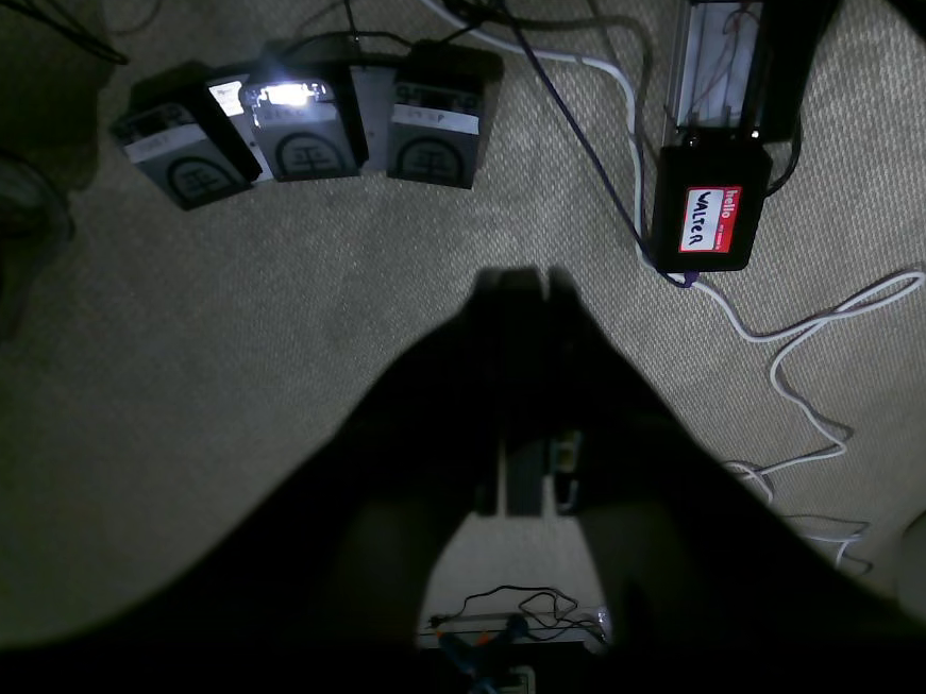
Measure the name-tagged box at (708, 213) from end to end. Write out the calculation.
True span: about 12.7 cm
Opposite edges: (703, 270), (717, 136)
Span in the image = sqrt((717 - 703)^2 + (270 - 136)^2) = 135 px
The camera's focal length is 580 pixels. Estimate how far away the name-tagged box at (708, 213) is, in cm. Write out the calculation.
Distance from the camera = focal length * true span / span in the image = 580 * 12.7 / 135 = 54.6 cm
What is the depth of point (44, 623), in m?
1.249
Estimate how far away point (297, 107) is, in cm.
51.9
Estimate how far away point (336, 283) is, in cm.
68.2
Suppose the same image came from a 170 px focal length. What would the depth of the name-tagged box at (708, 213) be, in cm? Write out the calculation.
Distance from the camera = focal length * true span / span in the image = 170 * 12.7 / 135 = 16.0 cm
